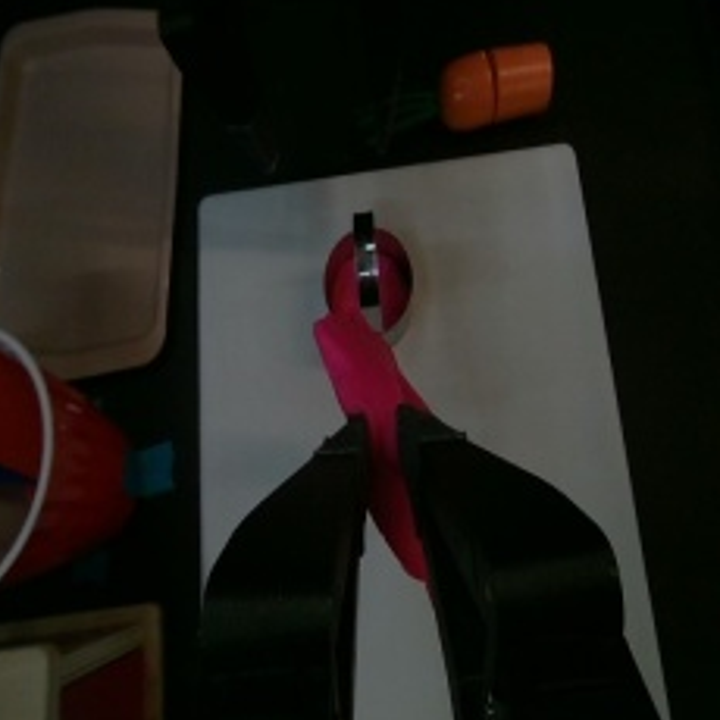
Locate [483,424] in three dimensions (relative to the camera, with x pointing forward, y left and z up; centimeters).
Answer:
(30.2, -7.7, -3.0)

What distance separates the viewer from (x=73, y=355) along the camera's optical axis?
326 millimetres

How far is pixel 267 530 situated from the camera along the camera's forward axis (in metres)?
0.084

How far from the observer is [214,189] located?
339 millimetres

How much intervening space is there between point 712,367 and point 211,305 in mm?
323

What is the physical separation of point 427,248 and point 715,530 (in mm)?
217

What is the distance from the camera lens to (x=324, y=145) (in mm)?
339

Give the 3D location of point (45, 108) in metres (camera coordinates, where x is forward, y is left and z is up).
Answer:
(0.359, 0.231, 0.139)

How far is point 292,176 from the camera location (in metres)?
0.337

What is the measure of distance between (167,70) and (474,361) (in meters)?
0.271

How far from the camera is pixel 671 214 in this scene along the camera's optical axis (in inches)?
12.43

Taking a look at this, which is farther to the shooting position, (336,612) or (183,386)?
(183,386)

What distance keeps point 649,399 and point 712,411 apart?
0.125 ft

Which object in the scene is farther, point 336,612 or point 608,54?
point 608,54

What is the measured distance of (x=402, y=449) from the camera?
0.436 feet

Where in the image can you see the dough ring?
(339,280)

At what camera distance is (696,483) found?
289 millimetres
